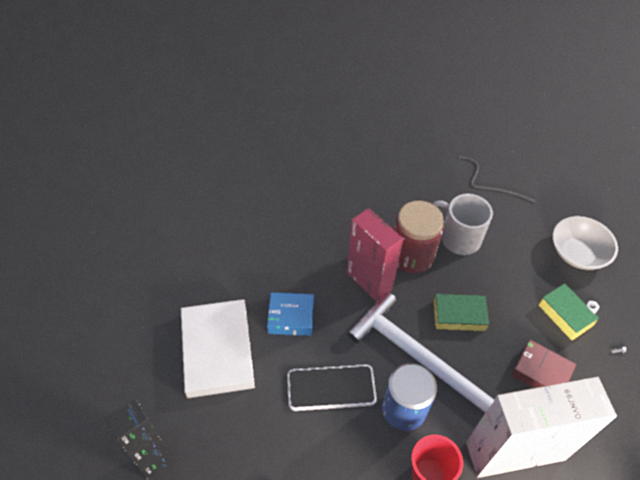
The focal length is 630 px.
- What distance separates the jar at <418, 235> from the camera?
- 111.9 cm
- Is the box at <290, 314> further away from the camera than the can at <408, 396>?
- Yep
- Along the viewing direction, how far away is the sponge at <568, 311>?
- 114.2 cm
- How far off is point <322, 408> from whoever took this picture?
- 105.9 cm
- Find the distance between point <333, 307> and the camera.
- 117.3 cm
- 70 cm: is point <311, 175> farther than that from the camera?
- Yep
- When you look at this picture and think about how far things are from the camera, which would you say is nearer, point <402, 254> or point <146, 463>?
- Point <146, 463>
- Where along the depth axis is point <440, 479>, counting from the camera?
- 99.4 cm
